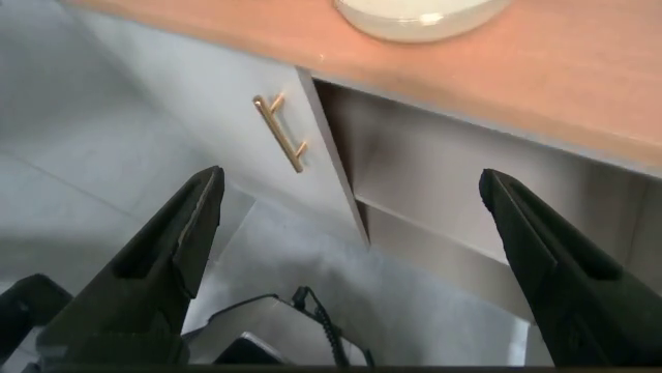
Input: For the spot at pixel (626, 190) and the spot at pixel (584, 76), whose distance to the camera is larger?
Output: spot at pixel (626, 190)
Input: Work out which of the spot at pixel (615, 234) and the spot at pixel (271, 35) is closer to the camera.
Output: spot at pixel (271, 35)
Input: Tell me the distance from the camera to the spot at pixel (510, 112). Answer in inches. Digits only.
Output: 8.1
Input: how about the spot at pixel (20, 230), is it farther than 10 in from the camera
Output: yes
